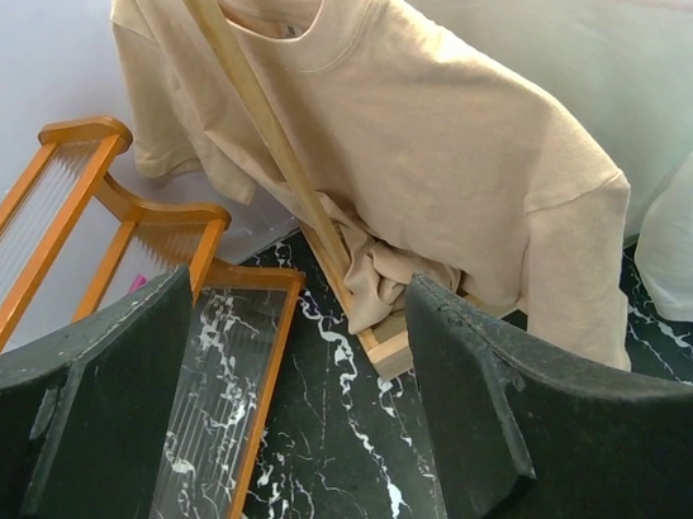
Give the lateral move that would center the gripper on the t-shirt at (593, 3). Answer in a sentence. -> The side offset from the fingertips to the t-shirt at (593, 3) works out to 16.1cm right.
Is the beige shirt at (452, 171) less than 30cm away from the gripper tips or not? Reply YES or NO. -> YES
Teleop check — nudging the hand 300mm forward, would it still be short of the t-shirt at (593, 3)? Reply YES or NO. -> NO
